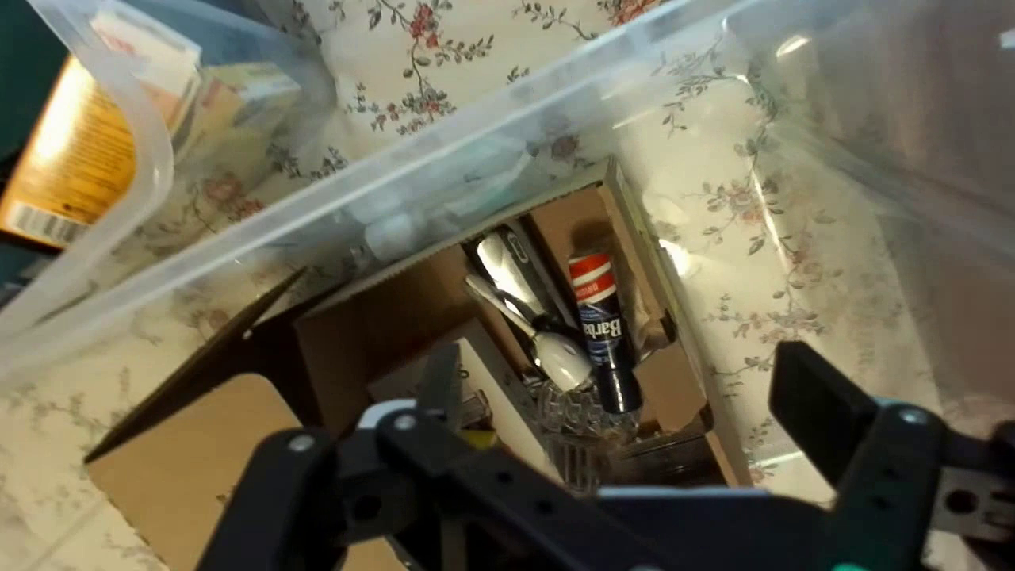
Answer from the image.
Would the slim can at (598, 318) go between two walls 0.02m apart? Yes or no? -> No.
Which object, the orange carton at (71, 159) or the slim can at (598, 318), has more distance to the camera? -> The slim can.
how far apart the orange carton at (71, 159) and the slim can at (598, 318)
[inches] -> ~13.1in.
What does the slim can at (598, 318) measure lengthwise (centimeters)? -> ~12.6cm.
